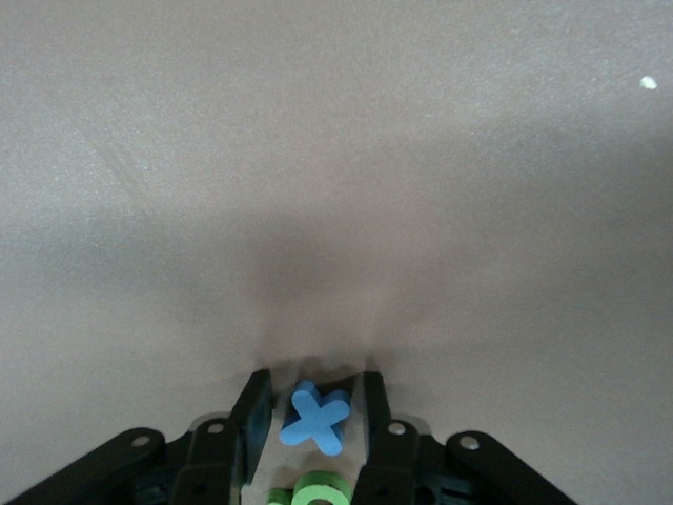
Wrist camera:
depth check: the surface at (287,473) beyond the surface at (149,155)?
yes
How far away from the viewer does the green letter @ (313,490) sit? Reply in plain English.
Roughly 158 millimetres from the viewpoint.
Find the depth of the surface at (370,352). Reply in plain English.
About 151 millimetres from the camera.
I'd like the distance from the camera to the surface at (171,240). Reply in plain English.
The surface at (171,240) sits about 145 millimetres away.
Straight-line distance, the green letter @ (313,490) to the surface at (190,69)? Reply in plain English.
Looks like 159 millimetres.
